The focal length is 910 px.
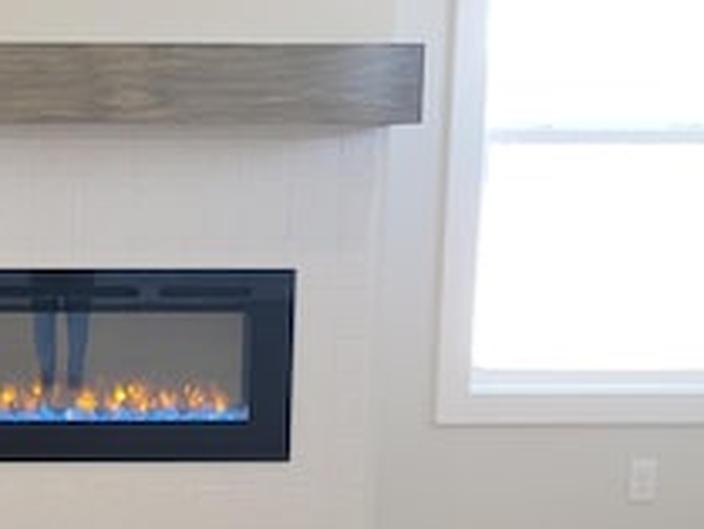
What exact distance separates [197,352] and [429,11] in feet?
3.52

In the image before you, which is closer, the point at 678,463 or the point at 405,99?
the point at 405,99

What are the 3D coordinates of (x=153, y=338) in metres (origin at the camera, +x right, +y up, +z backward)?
(-0.51, -0.19, -2.33)

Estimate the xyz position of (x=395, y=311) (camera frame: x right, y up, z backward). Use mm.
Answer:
(93, -127, -2639)

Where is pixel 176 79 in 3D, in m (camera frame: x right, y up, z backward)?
(-0.40, 0.43, -2.06)

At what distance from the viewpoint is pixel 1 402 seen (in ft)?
7.26

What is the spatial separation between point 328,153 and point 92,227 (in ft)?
2.00

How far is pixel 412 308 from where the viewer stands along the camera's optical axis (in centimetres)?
265

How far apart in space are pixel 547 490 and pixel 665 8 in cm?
136

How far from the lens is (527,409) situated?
2.79 metres

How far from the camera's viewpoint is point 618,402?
2.87 metres

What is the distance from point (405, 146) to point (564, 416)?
0.88m

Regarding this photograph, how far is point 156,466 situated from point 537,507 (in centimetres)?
112

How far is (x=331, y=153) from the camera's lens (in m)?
2.32

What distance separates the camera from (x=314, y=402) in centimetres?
242

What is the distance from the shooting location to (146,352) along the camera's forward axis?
2.34 meters

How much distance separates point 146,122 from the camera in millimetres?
2071

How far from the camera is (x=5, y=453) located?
2187mm

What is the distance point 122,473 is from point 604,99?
1668 millimetres

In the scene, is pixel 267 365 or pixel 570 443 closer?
pixel 267 365

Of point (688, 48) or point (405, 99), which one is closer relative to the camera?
point (405, 99)
